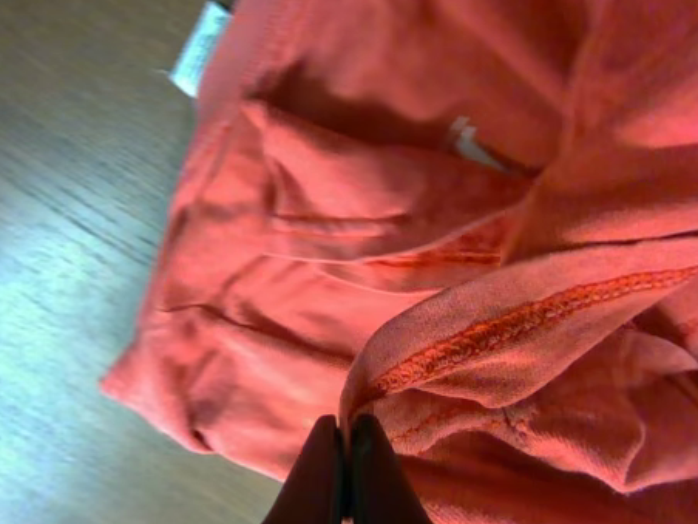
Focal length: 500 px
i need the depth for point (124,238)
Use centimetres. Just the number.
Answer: 22.7
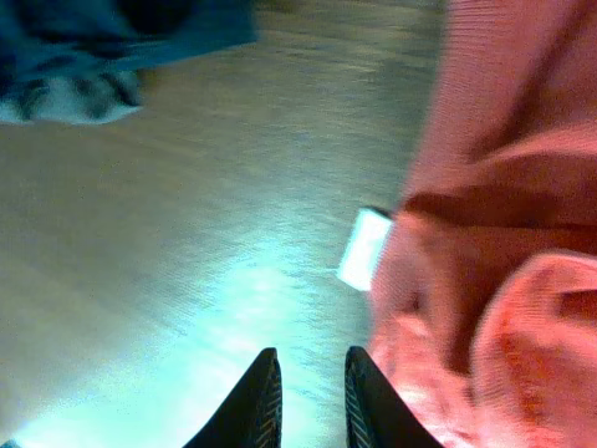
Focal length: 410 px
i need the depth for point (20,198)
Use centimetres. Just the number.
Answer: 28.4
